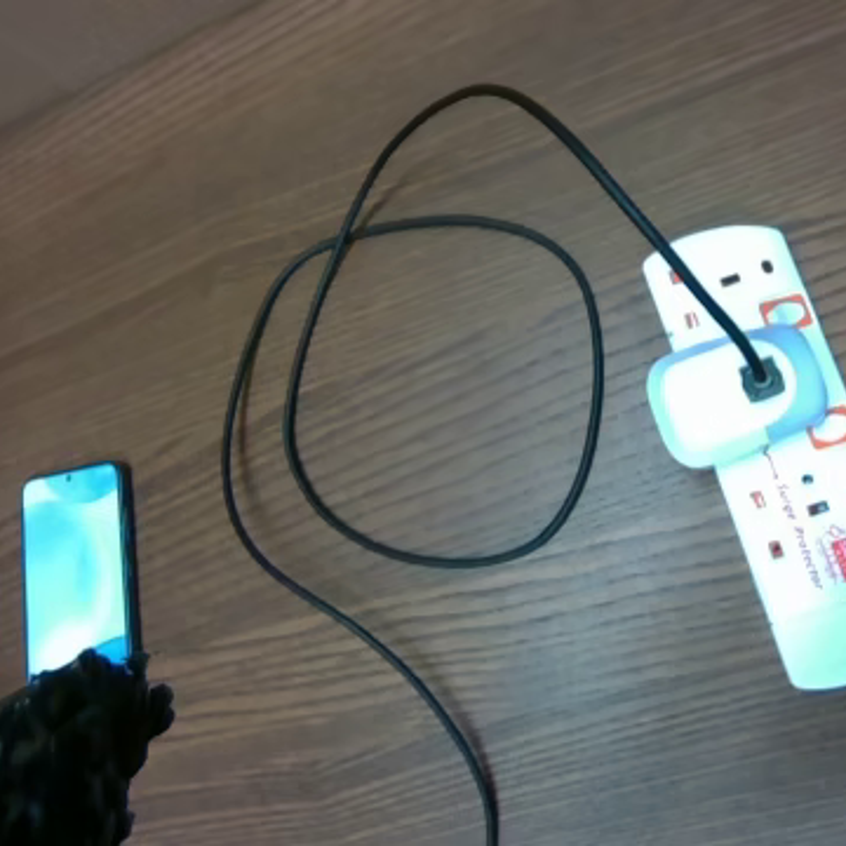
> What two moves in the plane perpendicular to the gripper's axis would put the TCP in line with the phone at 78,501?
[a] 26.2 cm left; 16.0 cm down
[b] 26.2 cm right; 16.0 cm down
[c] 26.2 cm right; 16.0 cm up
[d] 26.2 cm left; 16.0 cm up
a
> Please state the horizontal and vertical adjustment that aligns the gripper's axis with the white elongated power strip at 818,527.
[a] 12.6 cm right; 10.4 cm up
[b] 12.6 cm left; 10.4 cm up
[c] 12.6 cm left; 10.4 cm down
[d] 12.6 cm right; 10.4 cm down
d
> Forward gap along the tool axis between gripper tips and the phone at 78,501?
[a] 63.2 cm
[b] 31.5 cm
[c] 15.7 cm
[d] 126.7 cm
b
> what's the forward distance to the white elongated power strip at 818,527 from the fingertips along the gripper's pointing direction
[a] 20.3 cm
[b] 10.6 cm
a
